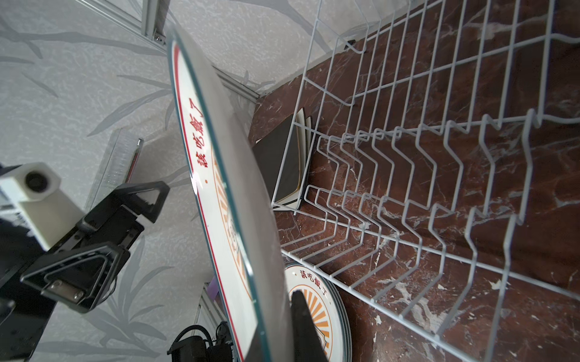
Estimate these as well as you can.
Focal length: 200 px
(1) Depth estimate for the point at (127,41), please.
Solution: Somewhere near 24.7 inches.
(2) The point at (266,127) — depth?
Solution: Somewhere near 27.7 inches.
(3) Check whether the point at (236,60) lies at a greater depth than the point at (424,64).
Solution: yep
(4) How far is the point at (131,146) from where the picture was taken?
Solution: About 21.6 inches from the camera.
